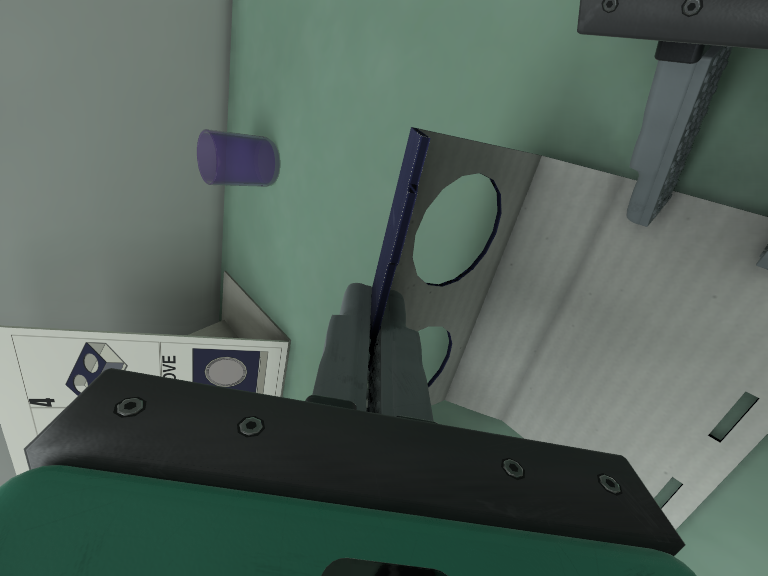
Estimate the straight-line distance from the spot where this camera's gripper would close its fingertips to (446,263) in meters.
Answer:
0.123

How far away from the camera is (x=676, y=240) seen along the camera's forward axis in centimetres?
17.4

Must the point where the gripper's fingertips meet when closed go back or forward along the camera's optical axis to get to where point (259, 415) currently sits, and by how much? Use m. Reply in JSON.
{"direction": "back", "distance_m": 0.095}

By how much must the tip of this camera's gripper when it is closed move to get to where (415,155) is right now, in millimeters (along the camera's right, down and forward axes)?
(14, -45, -60)

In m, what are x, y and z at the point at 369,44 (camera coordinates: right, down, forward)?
(-0.011, -0.191, 0.292)

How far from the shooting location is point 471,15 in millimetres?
230

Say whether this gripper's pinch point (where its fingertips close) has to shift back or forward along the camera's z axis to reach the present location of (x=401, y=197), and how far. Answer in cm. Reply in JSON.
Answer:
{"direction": "back", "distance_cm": 4.7}

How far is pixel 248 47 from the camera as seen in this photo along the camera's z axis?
42.0 centimetres

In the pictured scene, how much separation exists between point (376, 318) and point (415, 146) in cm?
5.6

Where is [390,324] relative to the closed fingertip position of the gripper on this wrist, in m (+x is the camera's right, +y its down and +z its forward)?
(0.008, 0.005, -0.030)

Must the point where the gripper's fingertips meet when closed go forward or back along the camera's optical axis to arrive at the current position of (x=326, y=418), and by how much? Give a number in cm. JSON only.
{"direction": "back", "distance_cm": 9.2}

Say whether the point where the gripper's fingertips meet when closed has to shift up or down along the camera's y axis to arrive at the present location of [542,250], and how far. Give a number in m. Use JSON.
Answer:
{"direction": "up", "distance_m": 0.029}

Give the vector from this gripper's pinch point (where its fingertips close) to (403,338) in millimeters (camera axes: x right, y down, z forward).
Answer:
(12, 9, -37)

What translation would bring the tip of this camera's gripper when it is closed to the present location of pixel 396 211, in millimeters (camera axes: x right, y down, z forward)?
(10, -33, -40)

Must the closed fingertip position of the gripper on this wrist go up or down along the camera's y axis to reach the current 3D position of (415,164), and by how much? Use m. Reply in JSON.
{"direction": "up", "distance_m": 0.043}

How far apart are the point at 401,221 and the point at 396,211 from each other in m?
0.016

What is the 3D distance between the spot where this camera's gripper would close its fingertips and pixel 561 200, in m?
0.117

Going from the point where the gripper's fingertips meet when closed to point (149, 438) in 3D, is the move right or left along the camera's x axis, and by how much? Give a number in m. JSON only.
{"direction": "left", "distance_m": 0.033}

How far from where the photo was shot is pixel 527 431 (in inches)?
9.65
